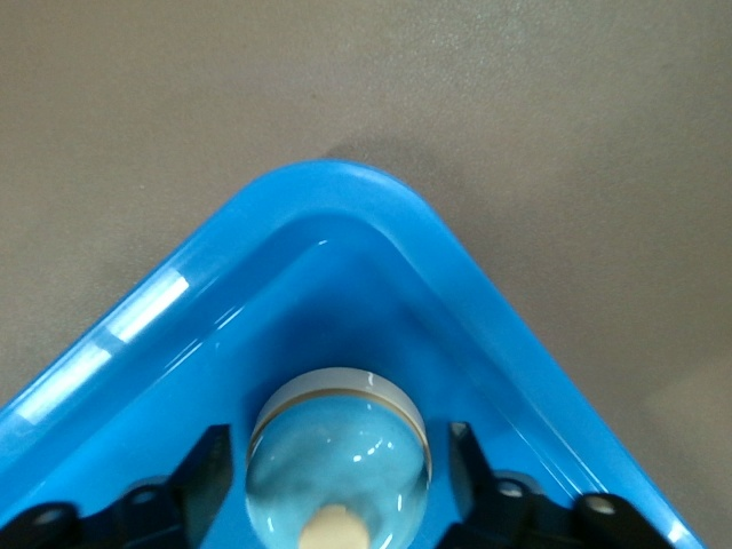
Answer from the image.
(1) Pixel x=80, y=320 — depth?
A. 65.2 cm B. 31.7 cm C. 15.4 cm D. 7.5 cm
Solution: C
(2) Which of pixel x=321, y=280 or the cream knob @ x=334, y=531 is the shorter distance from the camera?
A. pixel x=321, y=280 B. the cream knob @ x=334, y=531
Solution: B
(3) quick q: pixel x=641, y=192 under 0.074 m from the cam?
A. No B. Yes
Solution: A
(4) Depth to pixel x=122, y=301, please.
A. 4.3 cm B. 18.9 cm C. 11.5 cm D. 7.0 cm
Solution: C
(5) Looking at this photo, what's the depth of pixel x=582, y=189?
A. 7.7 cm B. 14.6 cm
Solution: B
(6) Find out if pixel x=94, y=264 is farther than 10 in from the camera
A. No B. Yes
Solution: A
